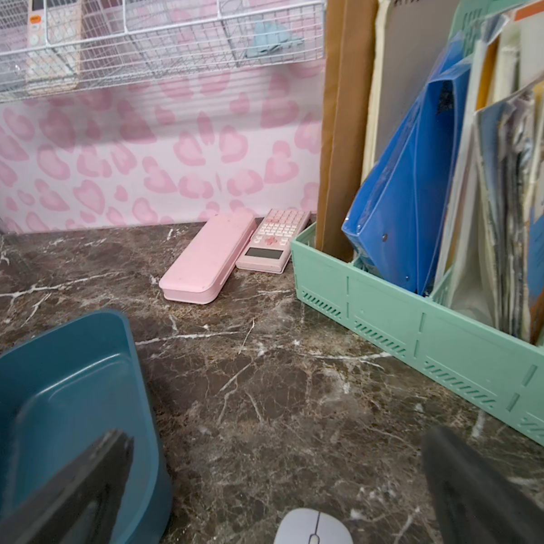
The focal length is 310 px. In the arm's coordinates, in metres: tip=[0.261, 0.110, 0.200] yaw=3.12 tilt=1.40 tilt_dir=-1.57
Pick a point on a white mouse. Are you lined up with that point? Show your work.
White mouse: pixel (307, 526)
Going straight down, the gripper lands: below the picture
Error right in the picture ≈ -0.005 m
Error up in the picture ≈ 0.031 m
Picture right, in the arm's axes = (cos(yaw), sin(yaw)) = (cos(3.12), sin(3.12)) = (-1.000, 0.022)
Picture up, in the arm's axes = (-sin(yaw), cos(yaw)) = (-0.022, -1.000)
Move = error right × picture right + error up × picture up = -0.005 × (-1.000, 0.022) + 0.031 × (-0.022, -1.000) = (0.004, -0.031) m
Goal = tip + move = (0.261, 0.110) + (0.004, -0.031) = (0.265, 0.079) m
Length of the move = √(0.004² + (-0.031)²) = 0.031 m
Lined up (within 0.02 m)? 0.031 ≥ 0.02, so no
